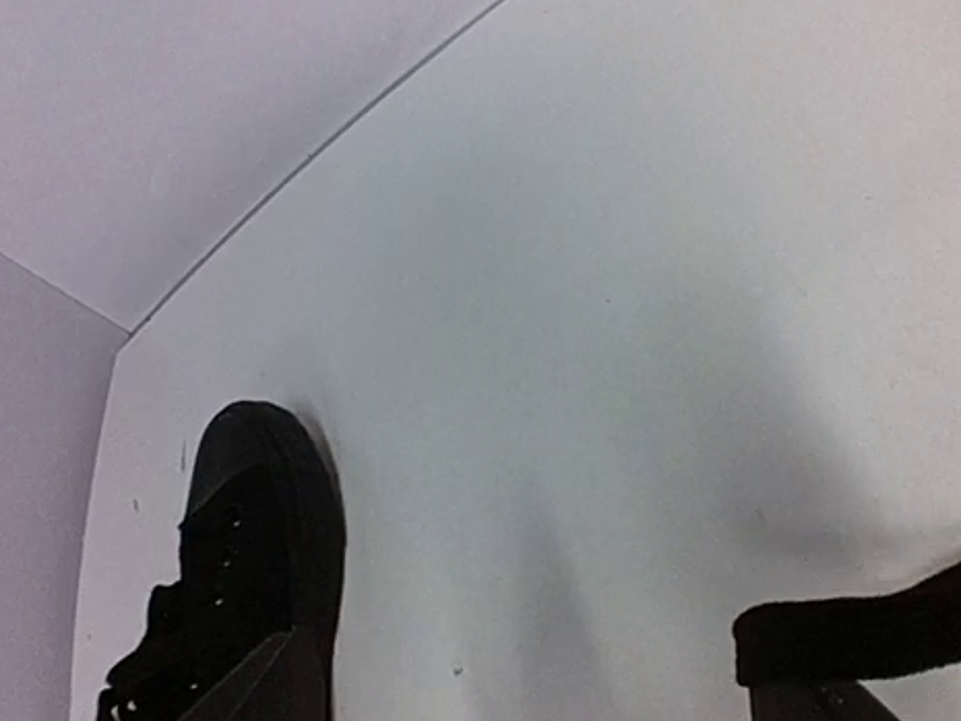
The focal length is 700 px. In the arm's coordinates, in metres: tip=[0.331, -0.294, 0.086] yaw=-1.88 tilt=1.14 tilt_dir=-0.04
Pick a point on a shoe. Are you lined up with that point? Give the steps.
Shoe: pixel (263, 519)
Going straight down, the gripper lands at: (734, 693)
Gap right in the image ≈ -0.164 m
Gap up in the image ≈ 0.067 m
Image right, in the arm's axes = (cos(yaw), sin(yaw)) = (cos(-1.88), sin(-1.88)) = (-0.304, -0.953)
Image up, in the arm's axes = (-sin(yaw), cos(yaw)) = (0.953, -0.304)
Move = gap right × image right + gap up × image up = -0.164 × (-0.304, -0.953) + 0.067 × (0.953, -0.304) = (0.114, 0.136) m
Goal = tip + move = (0.331, -0.294) + (0.114, 0.136) = (0.445, -0.158) m
Length of the move = √(0.114² + 0.136²) = 0.177 m
Lined up (within 0.02 m)? 0.177 ≥ 0.02, so no
